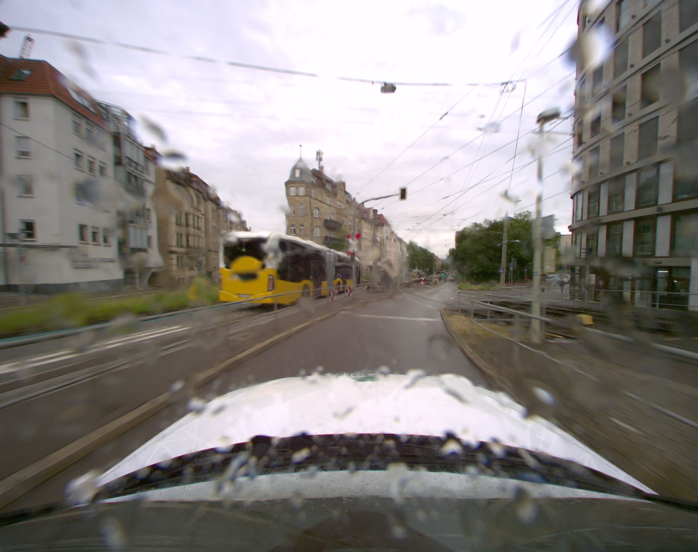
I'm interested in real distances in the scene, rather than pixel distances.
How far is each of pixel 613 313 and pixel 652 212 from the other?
7931 millimetres

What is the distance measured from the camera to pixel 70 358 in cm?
490

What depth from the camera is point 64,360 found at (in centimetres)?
478

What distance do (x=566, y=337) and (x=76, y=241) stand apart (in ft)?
104

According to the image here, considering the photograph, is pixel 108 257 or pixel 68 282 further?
pixel 108 257

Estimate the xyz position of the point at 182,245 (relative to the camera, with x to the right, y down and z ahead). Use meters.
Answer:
(-25.93, -4.36, 39.64)

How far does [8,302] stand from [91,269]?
6.29 metres

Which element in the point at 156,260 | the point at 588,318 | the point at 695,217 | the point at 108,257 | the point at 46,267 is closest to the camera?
the point at 588,318

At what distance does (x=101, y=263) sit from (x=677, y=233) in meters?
41.5

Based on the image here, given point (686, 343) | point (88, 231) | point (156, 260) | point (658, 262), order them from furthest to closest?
point (156, 260) → point (88, 231) → point (658, 262) → point (686, 343)

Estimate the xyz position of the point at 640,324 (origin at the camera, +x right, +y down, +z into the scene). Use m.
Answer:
(10.59, 1.82, 9.64)

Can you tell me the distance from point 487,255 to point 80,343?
165 feet

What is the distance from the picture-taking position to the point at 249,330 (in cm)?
668

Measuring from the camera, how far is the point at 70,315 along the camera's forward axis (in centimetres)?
788

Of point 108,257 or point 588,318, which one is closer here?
point 588,318

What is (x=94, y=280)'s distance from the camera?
22.9m

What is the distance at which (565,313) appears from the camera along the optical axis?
11232 millimetres

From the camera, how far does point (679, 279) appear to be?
45.0ft

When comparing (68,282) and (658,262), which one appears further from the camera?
(68,282)

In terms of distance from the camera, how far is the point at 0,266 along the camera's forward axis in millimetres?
18835

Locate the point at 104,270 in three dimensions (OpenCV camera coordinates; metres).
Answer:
(-22.98, -0.33, 24.08)

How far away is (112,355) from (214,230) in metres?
55.7

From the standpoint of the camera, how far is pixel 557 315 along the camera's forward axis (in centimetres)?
1156
